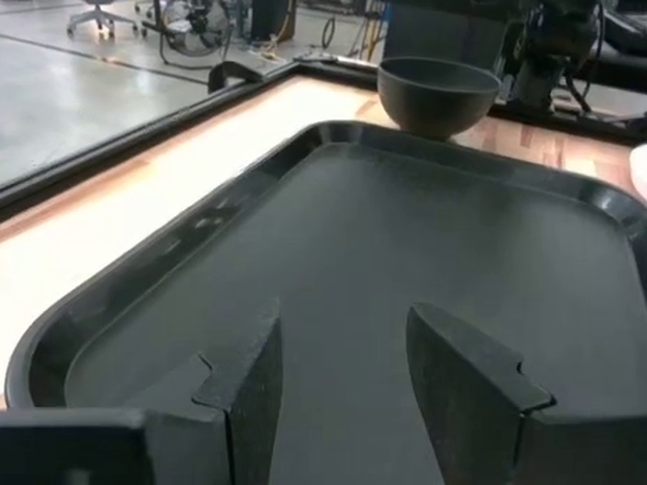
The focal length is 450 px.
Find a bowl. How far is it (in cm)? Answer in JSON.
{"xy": [438, 108], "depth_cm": 47.0}
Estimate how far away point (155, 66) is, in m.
3.156
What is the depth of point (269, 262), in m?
0.283
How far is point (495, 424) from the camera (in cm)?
6.5
